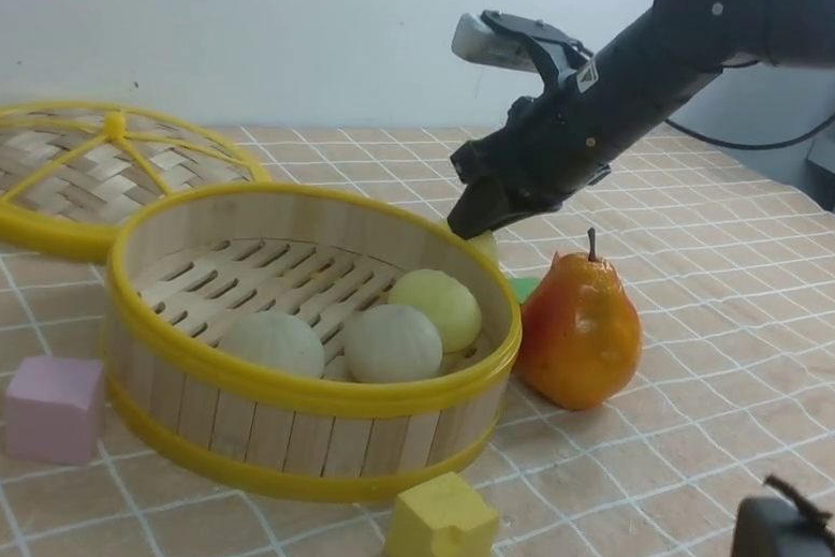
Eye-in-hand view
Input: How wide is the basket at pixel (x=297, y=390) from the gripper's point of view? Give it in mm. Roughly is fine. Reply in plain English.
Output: 192 millimeters or so.
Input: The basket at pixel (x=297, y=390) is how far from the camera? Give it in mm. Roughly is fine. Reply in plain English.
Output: Estimated at 424 millimeters.
